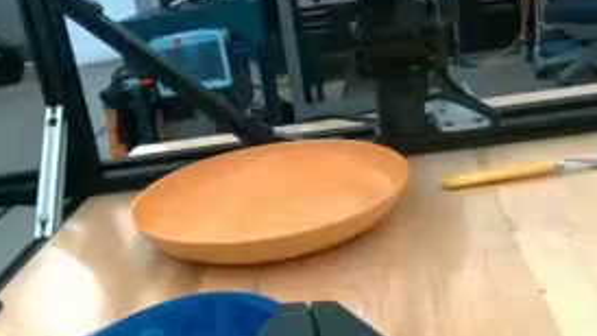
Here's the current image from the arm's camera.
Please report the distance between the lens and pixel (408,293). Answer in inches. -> 18.1 in
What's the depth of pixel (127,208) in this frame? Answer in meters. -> 0.687 m
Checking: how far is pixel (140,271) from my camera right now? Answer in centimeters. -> 54.9 cm
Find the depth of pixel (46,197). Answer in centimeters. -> 67.1 cm
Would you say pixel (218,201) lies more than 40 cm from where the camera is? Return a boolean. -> True
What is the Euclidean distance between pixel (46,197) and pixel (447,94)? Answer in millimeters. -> 413 mm
